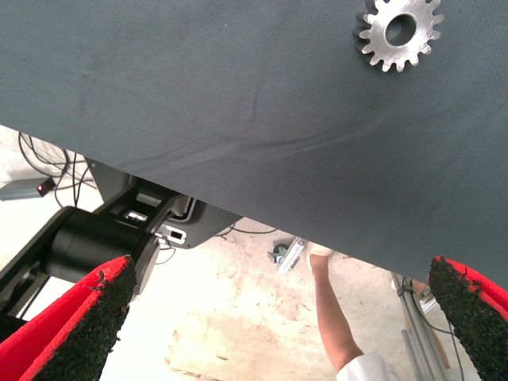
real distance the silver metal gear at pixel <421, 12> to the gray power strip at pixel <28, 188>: 57.0 in
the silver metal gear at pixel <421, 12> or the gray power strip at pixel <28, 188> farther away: the gray power strip
